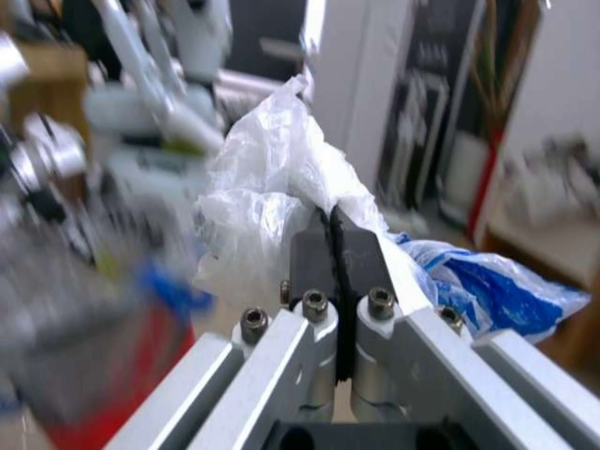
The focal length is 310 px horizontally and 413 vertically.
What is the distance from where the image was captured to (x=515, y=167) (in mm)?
1131

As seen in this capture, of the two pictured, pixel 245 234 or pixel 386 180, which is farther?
pixel 386 180

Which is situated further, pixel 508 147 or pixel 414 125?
pixel 414 125

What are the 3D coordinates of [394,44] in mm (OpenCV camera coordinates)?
(543, -782, 1755)

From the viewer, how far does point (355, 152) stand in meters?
1.880

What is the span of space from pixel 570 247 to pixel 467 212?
111.3cm

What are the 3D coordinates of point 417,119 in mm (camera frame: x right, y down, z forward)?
(815, -552, 2114)

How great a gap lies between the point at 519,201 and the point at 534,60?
85.5 cm

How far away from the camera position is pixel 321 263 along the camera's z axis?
106 millimetres

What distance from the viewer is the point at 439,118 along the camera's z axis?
2179 millimetres

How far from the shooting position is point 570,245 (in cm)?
102.1

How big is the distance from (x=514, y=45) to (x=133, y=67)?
240.3 cm

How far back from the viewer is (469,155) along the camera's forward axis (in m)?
2.061

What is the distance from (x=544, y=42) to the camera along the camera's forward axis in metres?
1.550

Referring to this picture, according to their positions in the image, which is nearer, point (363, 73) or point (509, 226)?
point (509, 226)

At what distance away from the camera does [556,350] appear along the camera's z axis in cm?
110.0

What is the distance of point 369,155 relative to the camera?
1.933 metres

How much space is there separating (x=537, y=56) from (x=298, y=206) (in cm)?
201.0

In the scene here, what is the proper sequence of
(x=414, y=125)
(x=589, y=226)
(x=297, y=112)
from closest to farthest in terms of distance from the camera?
(x=297, y=112)
(x=589, y=226)
(x=414, y=125)

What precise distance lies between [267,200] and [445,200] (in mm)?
2353

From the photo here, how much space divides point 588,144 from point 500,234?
0.353 metres

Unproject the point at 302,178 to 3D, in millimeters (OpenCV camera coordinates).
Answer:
(1, -15, 133)

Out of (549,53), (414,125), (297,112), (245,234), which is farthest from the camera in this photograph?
(414,125)
